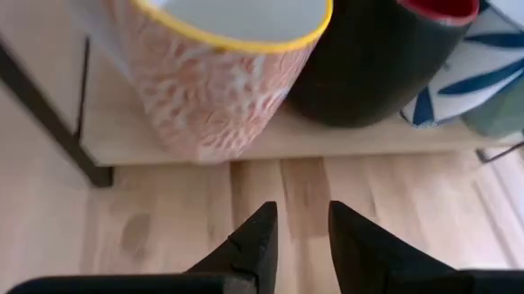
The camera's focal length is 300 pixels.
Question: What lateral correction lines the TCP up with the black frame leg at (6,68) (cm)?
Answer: Left: 10.3cm.

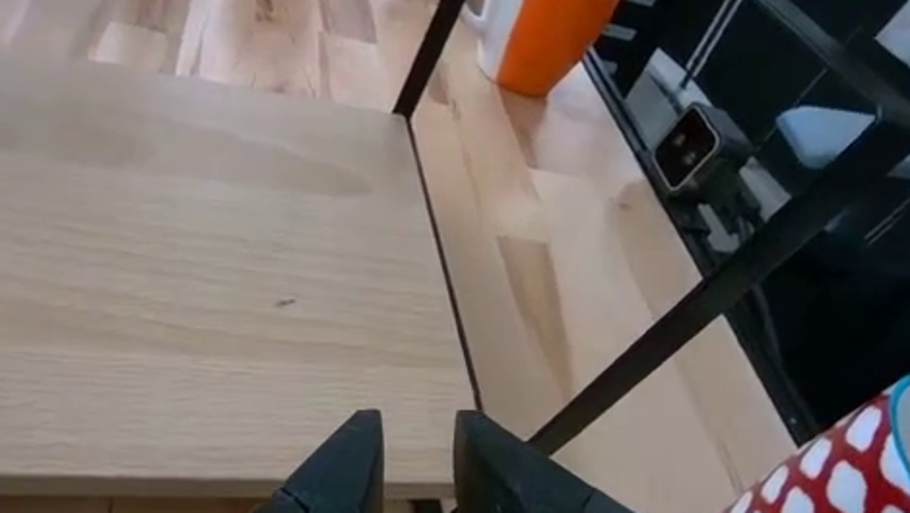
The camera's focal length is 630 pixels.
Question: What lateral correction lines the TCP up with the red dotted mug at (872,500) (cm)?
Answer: Right: 12.0cm.

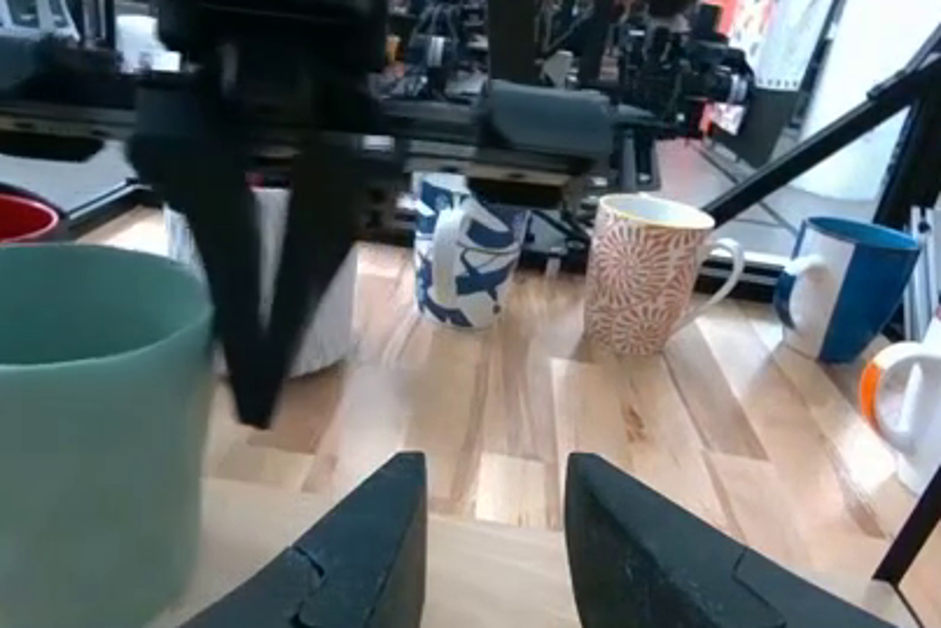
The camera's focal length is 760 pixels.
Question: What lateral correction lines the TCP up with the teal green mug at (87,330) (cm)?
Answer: Left: 11.2cm.

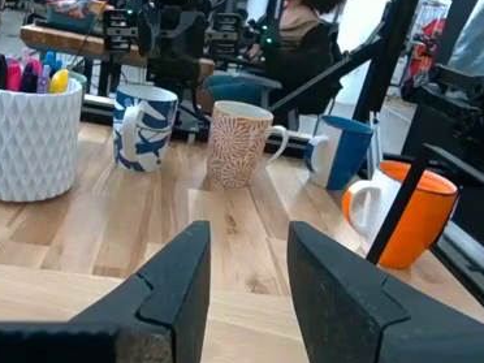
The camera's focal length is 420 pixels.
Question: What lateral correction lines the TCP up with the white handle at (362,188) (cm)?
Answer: Right: 15.1cm.

